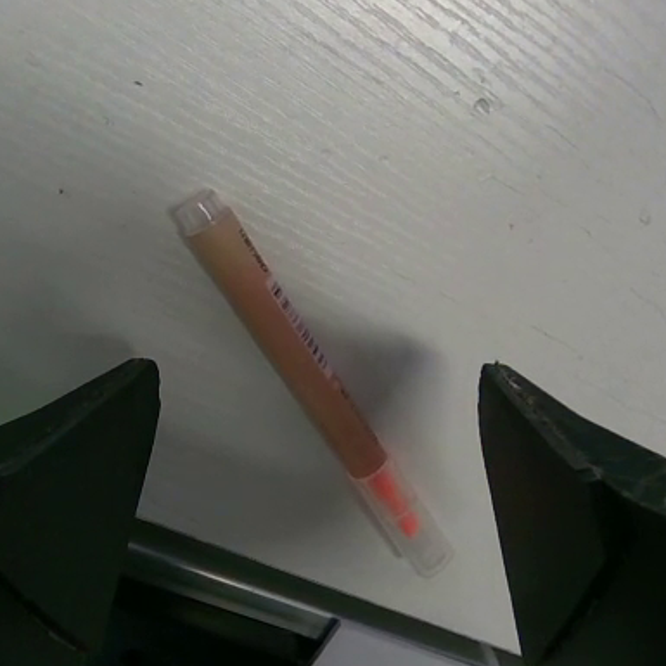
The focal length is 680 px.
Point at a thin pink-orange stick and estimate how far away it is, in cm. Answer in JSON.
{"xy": [310, 374], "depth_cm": 16.2}
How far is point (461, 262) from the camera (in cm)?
16.9
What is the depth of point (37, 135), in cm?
14.3
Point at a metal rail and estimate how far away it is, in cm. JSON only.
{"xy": [234, 580], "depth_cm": 18.8}
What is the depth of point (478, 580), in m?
0.20
